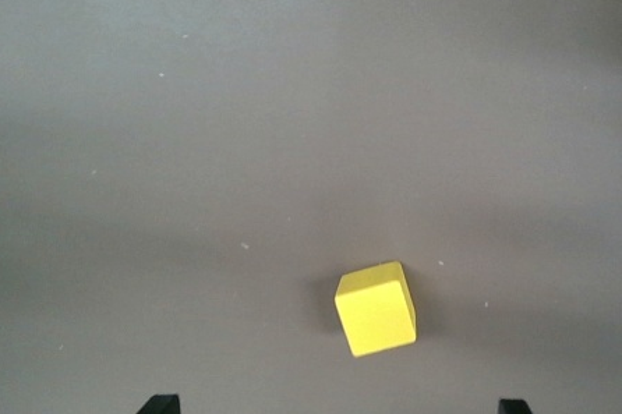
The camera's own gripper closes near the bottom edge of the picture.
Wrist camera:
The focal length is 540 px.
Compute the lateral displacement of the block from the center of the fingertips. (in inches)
right by 0.4 inches
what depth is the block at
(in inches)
15.2 inches
